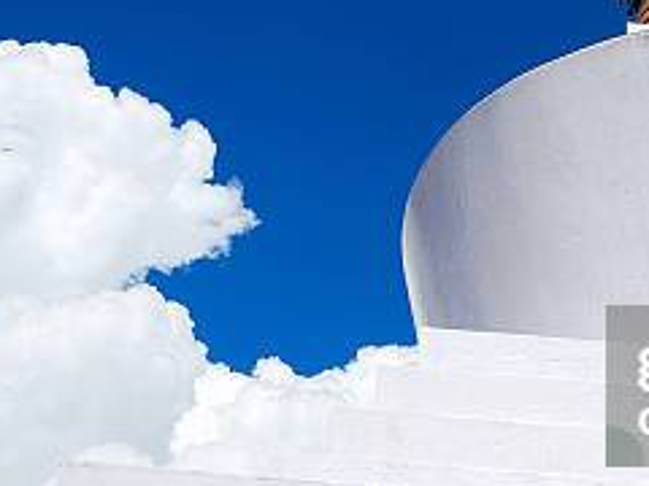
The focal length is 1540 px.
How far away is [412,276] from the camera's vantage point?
9.29 meters

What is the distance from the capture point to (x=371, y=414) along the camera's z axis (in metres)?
5.82

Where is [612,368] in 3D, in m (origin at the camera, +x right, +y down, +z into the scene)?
(1.24, 0.54, 6.52)

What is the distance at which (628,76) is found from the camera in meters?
8.26

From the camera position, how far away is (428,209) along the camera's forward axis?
8986 mm

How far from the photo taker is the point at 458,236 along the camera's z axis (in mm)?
8586

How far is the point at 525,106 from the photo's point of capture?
8.41 metres

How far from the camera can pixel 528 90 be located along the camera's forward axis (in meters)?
8.43

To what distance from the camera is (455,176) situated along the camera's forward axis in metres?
8.71

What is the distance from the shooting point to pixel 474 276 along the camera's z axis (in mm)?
8344
